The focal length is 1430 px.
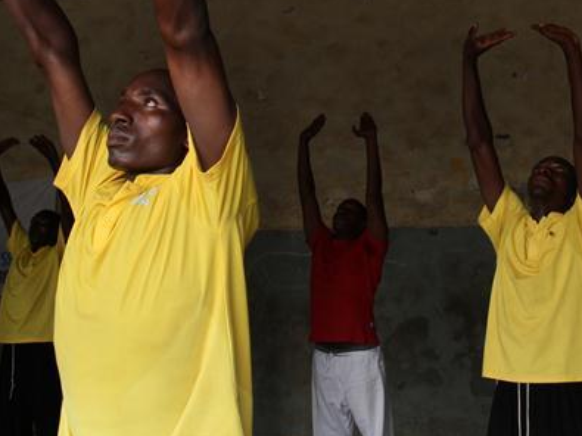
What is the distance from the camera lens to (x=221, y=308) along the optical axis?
2.60 metres

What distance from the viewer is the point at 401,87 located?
9.15 meters

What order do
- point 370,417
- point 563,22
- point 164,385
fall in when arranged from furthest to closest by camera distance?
point 563,22 → point 370,417 → point 164,385

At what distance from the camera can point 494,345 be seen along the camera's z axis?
5067 millimetres

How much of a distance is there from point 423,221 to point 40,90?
306cm

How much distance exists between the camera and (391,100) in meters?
9.18

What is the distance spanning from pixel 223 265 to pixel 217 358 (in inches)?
6.6

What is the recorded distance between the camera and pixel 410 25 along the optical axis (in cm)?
912

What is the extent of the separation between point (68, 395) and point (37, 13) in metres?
0.77

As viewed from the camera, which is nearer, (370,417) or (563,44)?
(563,44)

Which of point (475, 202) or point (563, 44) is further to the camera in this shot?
point (475, 202)

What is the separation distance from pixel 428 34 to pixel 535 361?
4.47 meters

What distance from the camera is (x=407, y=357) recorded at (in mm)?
9141

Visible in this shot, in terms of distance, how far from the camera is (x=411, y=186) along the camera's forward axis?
9131 mm

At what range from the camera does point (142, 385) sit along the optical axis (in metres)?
2.56

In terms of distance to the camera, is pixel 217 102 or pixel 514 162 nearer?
pixel 217 102

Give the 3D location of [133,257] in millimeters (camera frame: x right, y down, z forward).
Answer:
(-285, 70, 2596)

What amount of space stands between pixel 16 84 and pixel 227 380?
26.6ft

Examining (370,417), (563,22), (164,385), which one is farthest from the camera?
(563,22)

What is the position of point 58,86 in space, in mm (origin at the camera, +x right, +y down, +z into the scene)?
(-470, -266, 2887)

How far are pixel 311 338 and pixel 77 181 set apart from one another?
15.6 feet

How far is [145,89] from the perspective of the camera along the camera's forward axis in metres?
2.72

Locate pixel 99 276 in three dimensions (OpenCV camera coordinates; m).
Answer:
(-0.35, 0.11, 2.63)
